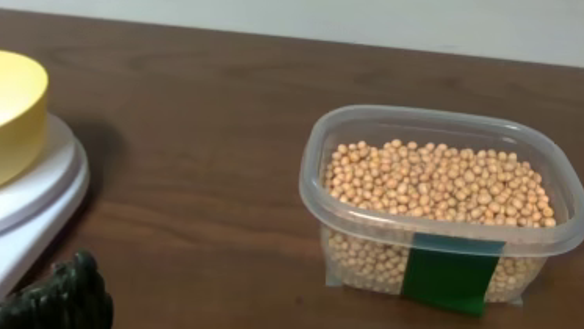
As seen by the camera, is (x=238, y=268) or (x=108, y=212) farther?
(x=108, y=212)

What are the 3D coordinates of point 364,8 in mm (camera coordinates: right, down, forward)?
(86, -185, 585)

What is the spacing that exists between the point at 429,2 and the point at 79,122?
0.393 m

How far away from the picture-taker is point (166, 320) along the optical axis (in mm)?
293

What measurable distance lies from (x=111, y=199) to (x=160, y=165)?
0.047 m

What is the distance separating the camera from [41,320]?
0.281ft

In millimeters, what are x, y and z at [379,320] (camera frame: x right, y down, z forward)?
(50, 88, 291)

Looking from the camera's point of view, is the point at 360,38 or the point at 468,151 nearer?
the point at 468,151

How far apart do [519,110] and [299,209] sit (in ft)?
0.912

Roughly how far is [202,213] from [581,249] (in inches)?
10.32

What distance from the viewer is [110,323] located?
4.15 inches

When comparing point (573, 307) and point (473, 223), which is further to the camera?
point (573, 307)

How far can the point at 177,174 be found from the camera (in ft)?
1.301

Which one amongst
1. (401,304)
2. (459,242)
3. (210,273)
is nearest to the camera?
(459,242)

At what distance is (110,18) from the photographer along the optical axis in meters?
0.629

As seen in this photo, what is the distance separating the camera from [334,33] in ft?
1.994

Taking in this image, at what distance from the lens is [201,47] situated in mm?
583

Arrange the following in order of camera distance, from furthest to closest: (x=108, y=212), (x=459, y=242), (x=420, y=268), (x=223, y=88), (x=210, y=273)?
(x=223, y=88), (x=108, y=212), (x=210, y=273), (x=420, y=268), (x=459, y=242)

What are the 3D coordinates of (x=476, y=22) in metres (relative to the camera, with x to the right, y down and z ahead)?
(0.222, -0.170, 0.579)

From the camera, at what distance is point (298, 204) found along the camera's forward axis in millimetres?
370

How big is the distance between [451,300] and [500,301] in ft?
0.108

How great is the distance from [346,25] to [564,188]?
376 mm

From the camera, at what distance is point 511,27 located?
57.7cm
